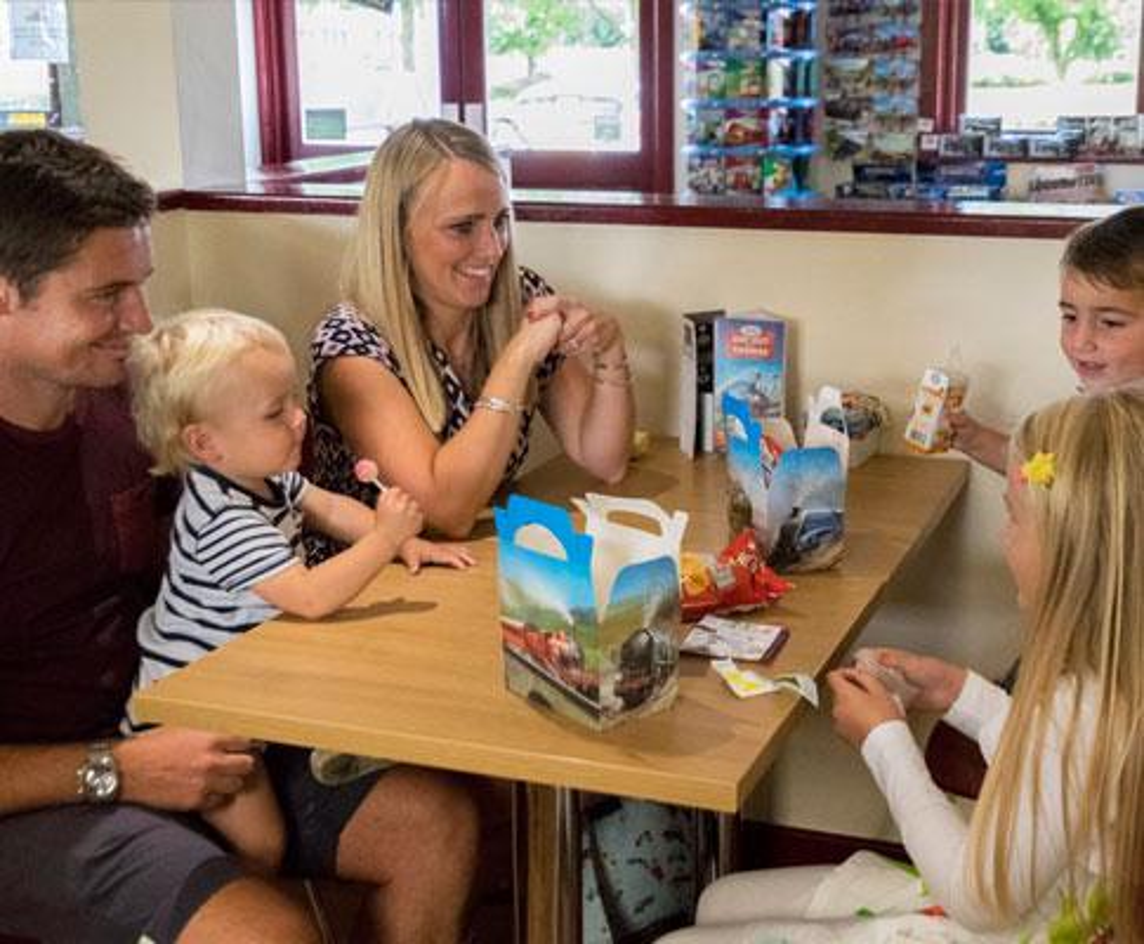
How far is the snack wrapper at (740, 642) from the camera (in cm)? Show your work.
Endpoints: (684, 634), (782, 645)
Actual size ≈ 10.7 cm
Apparent size = √((782 - 684)² + (645 - 634)²) = 99 px
Focal length ≈ 1660 px
Depth = focal length · actual size / apparent size = 1660 · 10.7 / 99 = 179.4 cm
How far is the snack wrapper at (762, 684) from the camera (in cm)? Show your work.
Endpoints: (715, 672), (818, 694)
Actual size ≈ 10.8 cm
Apparent size = √((818 - 715)² + (694 - 672)²) = 105 px
Depth = focal length · actual size / apparent size = 1660 · 10.8 / 105 = 170.7 cm
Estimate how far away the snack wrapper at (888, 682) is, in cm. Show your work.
Endpoints: (855, 653), (911, 706)
Actual size ≈ 8.7 cm
Apparent size = √((911 - 855)² + (706 - 653)²) = 77 px
Depth = focal length · actual size / apparent size = 1660 · 8.7 / 77 = 187.6 cm
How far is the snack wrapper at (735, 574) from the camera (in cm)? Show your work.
Endpoints: (683, 618), (786, 578)
Actual size ≈ 12.7 cm
Apparent size = √((786 - 683)² + (618 - 578)²) = 110 px
Depth = focal length · actual size / apparent size = 1660 · 12.7 / 110 = 191.7 cm
